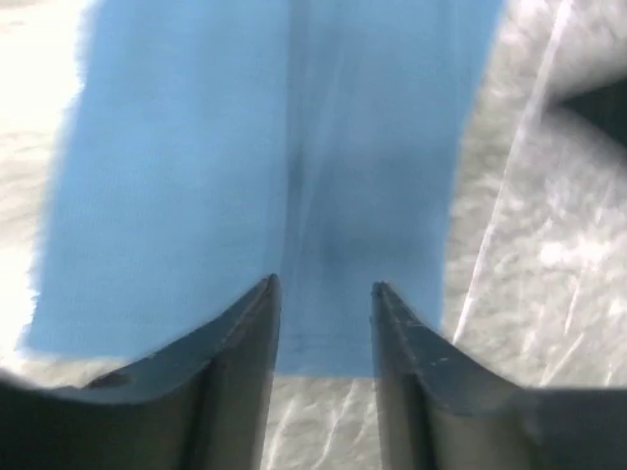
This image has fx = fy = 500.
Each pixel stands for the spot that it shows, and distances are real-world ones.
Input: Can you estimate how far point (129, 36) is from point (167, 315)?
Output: 12.0 cm
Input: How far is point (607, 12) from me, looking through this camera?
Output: 26.8 cm
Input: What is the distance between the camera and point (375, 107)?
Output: 24.0 cm
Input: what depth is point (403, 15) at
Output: 23.6 cm
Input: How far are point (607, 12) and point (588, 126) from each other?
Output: 11.8 cm
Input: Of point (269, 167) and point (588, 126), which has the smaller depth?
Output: Point (588, 126)
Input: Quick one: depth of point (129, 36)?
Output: 20.7 cm
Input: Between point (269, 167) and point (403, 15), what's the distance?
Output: 9.8 cm
